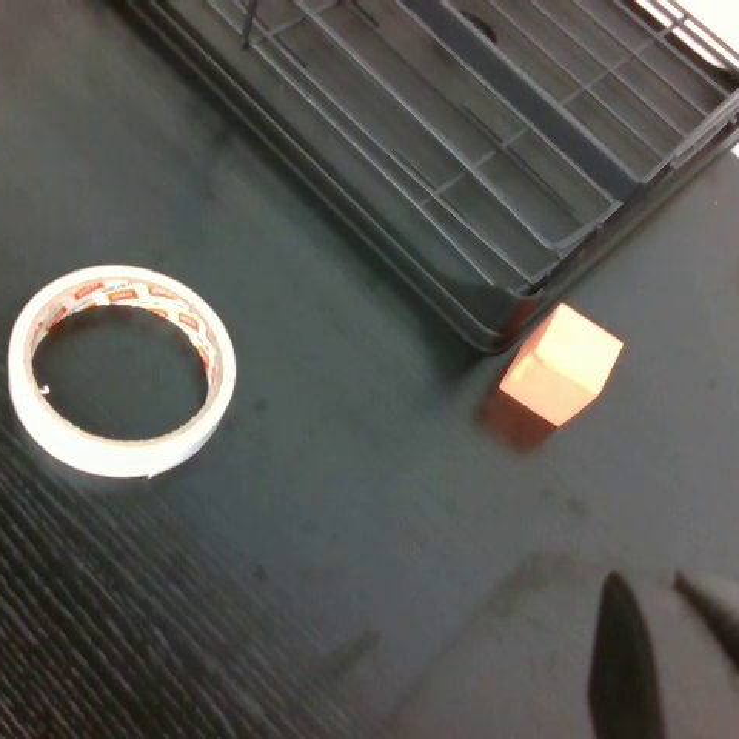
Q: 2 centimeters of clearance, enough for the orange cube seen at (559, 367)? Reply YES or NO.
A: NO
